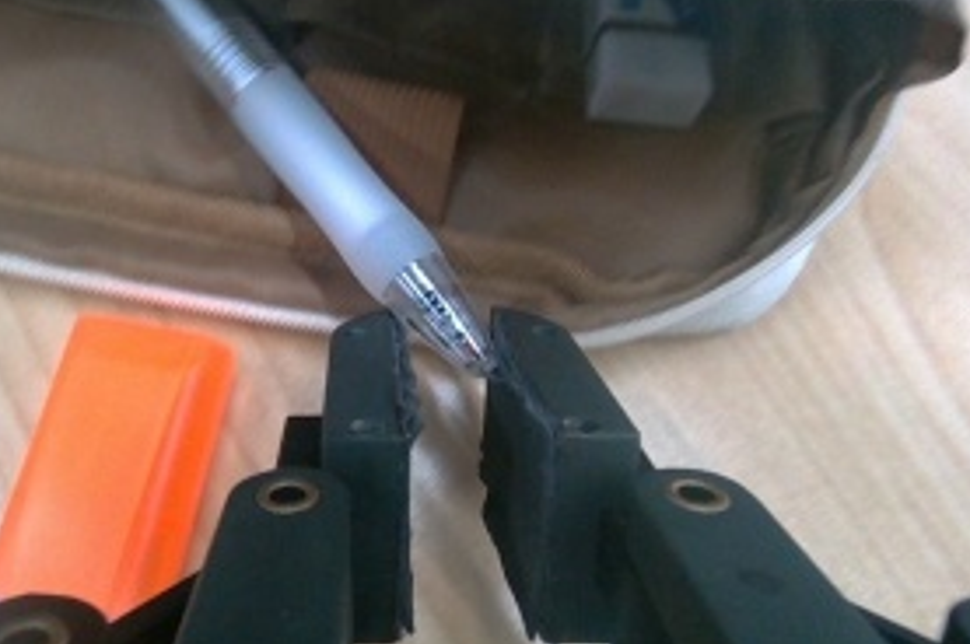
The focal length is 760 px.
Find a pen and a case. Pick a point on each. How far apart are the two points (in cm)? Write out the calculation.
Pen: at (337, 194), depth ≈ 10.0 cm
Case: at (761, 281), depth ≈ 11.1 cm
Gap across the image ≈ 6.3 cm
Depth gap = 11.1 − 10.0 = 1.1 cm
Distance = √(gap across the image² + depth gap²) = √(6.3² + 1.1²) = 6.4 cm
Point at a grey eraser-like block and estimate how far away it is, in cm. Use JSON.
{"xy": [649, 75], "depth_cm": 12.2}
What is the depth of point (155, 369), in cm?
10.7
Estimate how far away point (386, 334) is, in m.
0.091
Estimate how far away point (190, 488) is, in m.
0.104
